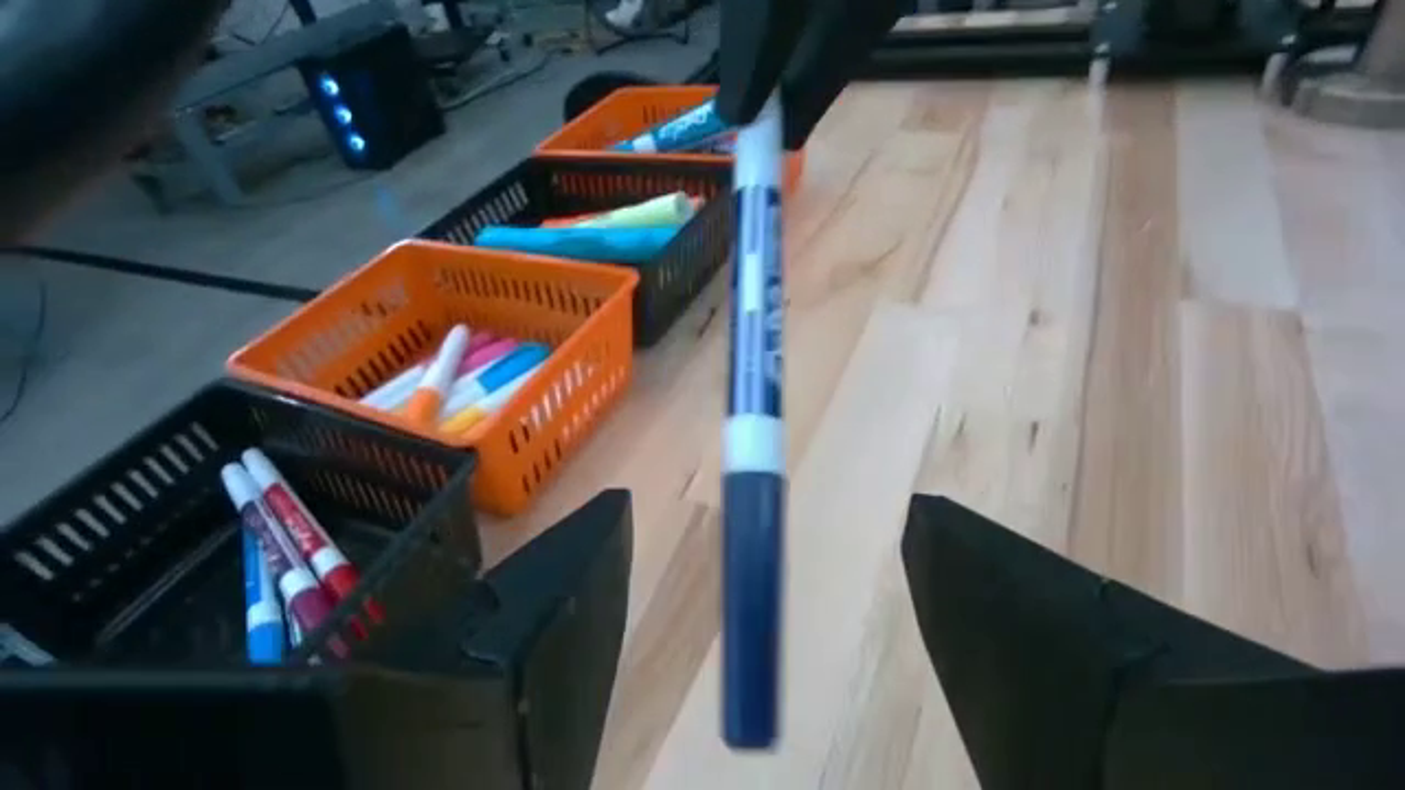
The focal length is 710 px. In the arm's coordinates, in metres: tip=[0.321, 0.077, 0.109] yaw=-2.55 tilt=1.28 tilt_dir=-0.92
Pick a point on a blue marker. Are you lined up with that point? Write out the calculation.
Blue marker: pixel (754, 435)
Where the gripper would land if it went straight down: (786, 590)
Offset right in the image ≈ -0.001 m
Offset up in the image ≈ 0.021 m
Image right, in the arm's axes = (cos(yaw), sin(yaw)) = (cos(-2.55), sin(-2.55)) = (-0.830, -0.558)
Image up, in the arm's axes = (-sin(yaw), cos(yaw)) = (0.558, -0.830)
Move = offset right × image right + offset up × image up = -0.001 × (-0.830, -0.558) + 0.021 × (0.558, -0.830) = (0.013, -0.017) m
Goal = tip + move = (0.321, 0.077) + (0.013, -0.017) = (0.334, 0.060) m
Length of the move = √(0.013² + (-0.017)²) = 0.021 m
Lined up (within 0.02 m)? 0.021 ≥ 0.02, so no
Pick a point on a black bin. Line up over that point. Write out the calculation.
Black bin: pixel (549, 187)
Where the gripper would land if it went straight down: (786, 590)
Offset right in the image ≈ -0.124 m
Offset up in the image ≈ 0.357 m
Image right, in the arm's axes = (cos(yaw), sin(yaw)) = (cos(-2.55), sin(-2.55)) = (-0.830, -0.558)
Image up, in the arm's axes = (-sin(yaw), cos(yaw)) = (0.558, -0.830)
Move = offset right × image right + offset up × image up = -0.124 × (-0.830, -0.558) + 0.357 × (0.558, -0.830) = (0.302, -0.227) m
Goal = tip + move = (0.321, 0.077) + (0.302, -0.227) = (0.623, -0.150) m
Length of the move = √(0.302² + (-0.227)²) = 0.378 m
Lined up to begin with (within 0.02 m)? 0.378 ≥ 0.02, so no
